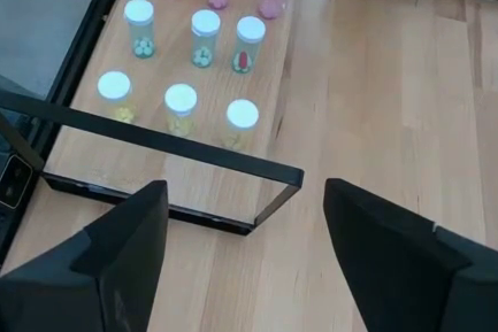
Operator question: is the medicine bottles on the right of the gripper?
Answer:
No.
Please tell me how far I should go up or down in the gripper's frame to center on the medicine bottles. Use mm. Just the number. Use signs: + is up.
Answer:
16
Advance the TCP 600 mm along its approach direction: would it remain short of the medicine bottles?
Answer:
No.
